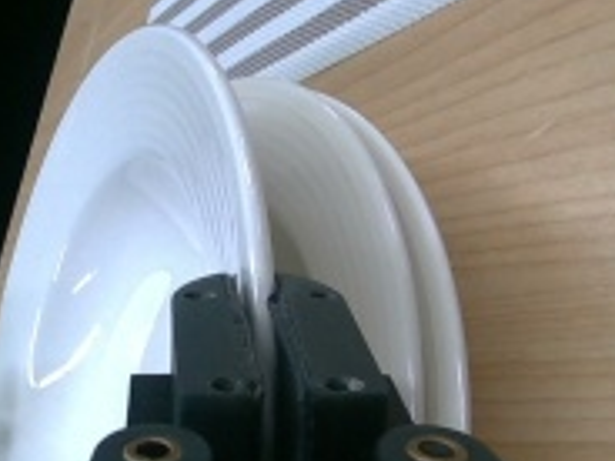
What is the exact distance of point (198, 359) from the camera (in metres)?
0.084

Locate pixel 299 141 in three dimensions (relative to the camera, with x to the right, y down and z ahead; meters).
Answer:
(-0.002, -0.020, 0.169)

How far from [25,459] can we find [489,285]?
168mm

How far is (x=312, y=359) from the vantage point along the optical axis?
0.083 m

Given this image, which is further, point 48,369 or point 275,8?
point 275,8

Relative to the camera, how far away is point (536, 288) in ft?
0.540

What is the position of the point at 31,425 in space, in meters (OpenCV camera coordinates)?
(-0.097, 0.069, 0.242)

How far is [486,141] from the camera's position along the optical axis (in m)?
0.190

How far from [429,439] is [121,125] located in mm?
153

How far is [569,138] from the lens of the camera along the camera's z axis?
17.2cm

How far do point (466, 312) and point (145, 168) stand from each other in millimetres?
94

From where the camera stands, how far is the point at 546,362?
0.156 meters

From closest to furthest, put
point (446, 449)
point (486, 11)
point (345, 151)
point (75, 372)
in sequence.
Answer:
point (446, 449) → point (345, 151) → point (486, 11) → point (75, 372)

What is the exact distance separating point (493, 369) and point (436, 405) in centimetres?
6.3

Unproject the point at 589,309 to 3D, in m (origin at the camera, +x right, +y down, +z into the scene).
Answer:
(0.055, 0.016, 0.154)

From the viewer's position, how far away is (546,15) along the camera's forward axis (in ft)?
0.623

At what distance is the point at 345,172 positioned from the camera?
150 mm

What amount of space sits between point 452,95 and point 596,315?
3.02 inches

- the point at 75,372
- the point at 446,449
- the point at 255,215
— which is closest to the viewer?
the point at 446,449

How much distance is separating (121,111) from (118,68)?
12 mm

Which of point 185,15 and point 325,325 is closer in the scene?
point 325,325

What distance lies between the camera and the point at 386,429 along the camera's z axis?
0.078 meters
